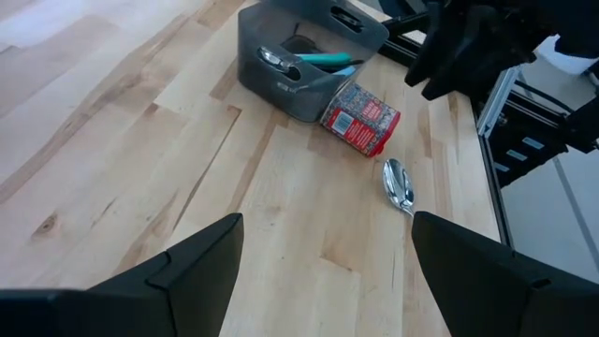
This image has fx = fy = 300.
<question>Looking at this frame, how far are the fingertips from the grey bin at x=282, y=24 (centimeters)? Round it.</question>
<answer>43 cm.</answer>
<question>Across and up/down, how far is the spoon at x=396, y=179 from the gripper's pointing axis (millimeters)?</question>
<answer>Right by 102 mm; down by 78 mm.</answer>
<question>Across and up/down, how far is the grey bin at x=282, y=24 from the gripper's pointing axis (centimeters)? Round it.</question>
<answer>Left by 4 cm; up by 11 cm.</answer>
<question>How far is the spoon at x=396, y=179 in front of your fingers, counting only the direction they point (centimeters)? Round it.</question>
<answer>24 cm.</answer>
